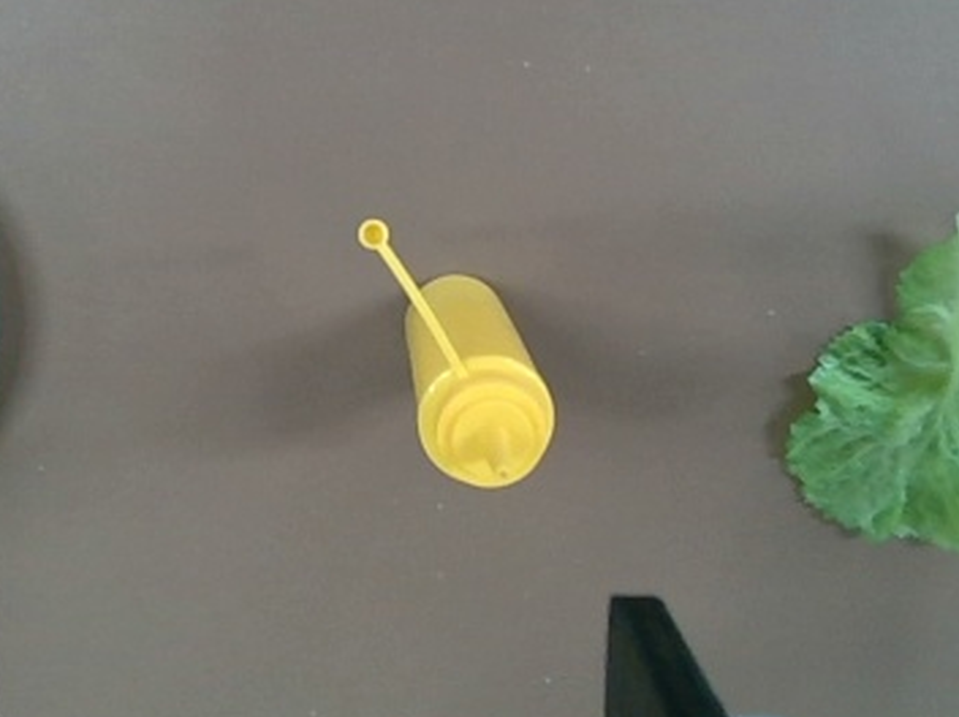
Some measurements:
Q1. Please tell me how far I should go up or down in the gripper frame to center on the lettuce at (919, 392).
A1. down by 0.052 metres

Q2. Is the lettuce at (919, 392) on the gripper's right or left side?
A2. right

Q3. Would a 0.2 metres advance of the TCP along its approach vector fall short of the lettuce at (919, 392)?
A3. yes

